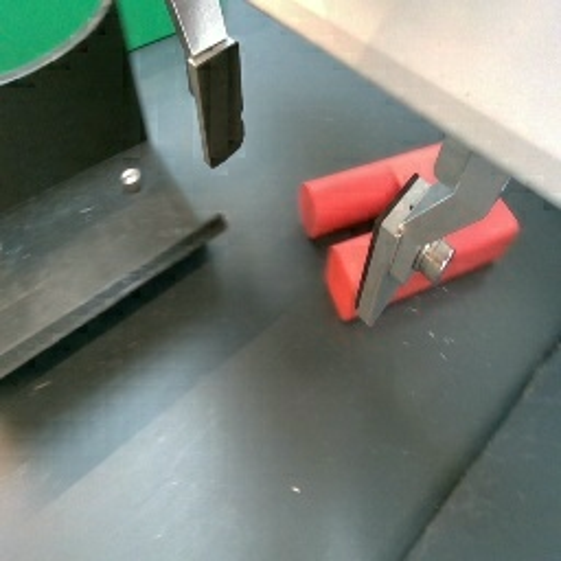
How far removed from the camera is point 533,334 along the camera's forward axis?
177 mm

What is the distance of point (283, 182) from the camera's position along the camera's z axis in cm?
21.9

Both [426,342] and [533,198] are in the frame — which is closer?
[426,342]

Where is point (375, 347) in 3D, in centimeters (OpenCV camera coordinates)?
(5.1, 2.5, 17.0)

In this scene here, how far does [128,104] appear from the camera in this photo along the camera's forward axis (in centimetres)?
20.2

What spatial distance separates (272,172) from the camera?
8.79 inches

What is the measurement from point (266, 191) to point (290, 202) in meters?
0.016

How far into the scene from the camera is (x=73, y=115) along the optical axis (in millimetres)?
186

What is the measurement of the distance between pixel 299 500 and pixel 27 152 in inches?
7.50

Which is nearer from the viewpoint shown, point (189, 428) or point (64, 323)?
point (64, 323)

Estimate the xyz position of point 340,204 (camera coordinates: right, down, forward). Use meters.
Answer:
(0.036, -0.031, 0.185)

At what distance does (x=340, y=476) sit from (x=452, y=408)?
0.195ft

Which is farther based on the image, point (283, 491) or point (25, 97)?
point (25, 97)

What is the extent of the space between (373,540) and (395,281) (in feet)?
0.252

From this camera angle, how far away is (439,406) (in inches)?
6.22

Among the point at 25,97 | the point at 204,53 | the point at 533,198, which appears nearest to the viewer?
the point at 204,53

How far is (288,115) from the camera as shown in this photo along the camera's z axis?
250 mm

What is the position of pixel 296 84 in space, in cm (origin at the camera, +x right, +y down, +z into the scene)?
(1.8, -11.6, 26.8)

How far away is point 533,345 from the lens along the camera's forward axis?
0.174 m

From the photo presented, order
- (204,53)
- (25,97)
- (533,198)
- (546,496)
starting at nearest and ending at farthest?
(546,496), (204,53), (25,97), (533,198)

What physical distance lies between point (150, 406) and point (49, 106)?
0.423ft

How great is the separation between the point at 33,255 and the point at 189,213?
82 mm

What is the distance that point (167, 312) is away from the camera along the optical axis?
17.4 centimetres
